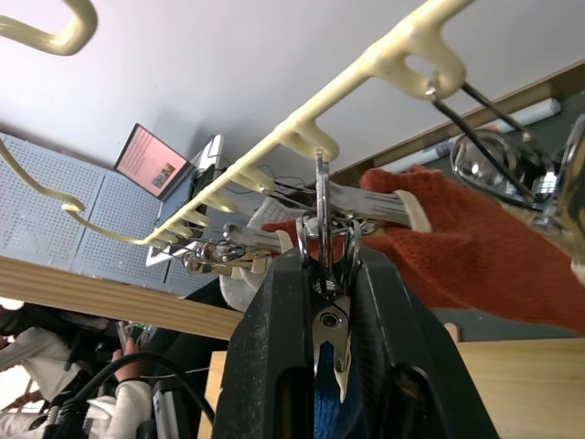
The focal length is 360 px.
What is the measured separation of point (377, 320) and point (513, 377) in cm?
33.5

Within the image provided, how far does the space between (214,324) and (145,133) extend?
0.942m

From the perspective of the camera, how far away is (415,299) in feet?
0.243

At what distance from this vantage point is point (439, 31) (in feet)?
0.269

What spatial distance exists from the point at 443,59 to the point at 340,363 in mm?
81

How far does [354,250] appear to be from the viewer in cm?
8.8

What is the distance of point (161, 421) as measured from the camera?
0.185 m

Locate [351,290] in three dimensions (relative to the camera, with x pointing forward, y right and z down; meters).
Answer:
(0.089, 0.015, 0.018)

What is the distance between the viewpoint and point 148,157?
1375 mm

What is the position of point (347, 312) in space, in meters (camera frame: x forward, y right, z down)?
(0.091, 0.014, 0.024)

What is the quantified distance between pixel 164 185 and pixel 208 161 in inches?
14.48

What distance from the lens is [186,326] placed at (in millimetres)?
530

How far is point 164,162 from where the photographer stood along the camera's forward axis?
136.4cm

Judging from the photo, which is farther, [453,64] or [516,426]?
[516,426]

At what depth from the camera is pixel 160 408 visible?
18.5 cm

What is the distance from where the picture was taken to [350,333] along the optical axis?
8.9 cm

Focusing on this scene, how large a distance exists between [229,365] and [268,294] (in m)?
0.016

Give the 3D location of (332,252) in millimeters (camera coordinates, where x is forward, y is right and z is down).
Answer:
(94, 10, 9)

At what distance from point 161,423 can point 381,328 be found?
0.559ft
